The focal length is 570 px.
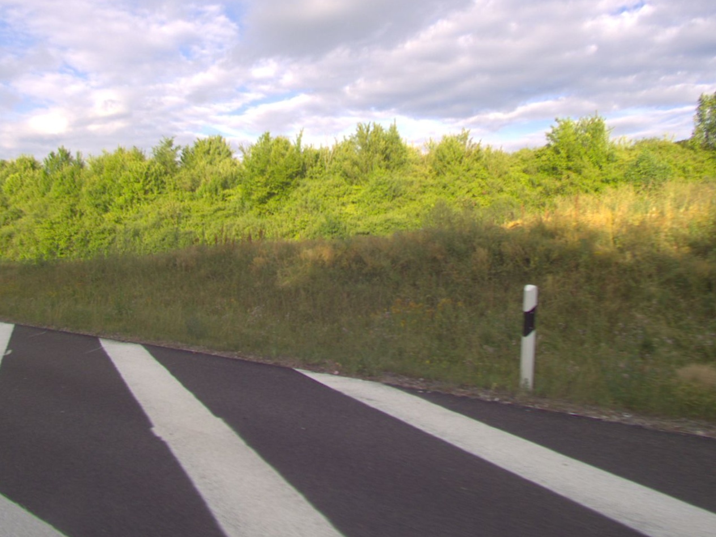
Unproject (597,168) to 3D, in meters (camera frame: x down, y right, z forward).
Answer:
(-8.19, 19.82, 49.25)

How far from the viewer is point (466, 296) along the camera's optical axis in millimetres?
9328

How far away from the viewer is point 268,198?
173 ft

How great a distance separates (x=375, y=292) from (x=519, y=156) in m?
47.9

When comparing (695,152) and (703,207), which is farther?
(695,152)

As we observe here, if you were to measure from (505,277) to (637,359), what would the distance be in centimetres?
338

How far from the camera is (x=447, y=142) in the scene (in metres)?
61.2

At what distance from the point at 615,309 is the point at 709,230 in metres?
2.65

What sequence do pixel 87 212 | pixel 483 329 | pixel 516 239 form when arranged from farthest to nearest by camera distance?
pixel 87 212, pixel 516 239, pixel 483 329

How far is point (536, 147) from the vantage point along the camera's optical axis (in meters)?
54.2

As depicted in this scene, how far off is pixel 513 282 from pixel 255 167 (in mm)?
46426

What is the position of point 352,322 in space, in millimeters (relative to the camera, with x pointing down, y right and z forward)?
(799, -97, 8767)

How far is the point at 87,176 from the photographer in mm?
62500

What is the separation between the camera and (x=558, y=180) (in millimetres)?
49787

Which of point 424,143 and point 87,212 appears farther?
point 424,143

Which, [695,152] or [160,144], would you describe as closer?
[695,152]

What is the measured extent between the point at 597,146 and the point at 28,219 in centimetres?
5580

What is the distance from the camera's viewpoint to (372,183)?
49936mm

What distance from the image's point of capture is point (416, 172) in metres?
52.0

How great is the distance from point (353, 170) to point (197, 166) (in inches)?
705

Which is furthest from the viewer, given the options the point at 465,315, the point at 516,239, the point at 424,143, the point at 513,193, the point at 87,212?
the point at 424,143

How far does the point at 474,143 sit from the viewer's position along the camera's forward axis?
50.9 metres

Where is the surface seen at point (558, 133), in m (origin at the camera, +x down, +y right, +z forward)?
(-11.14, 16.86, 49.63)
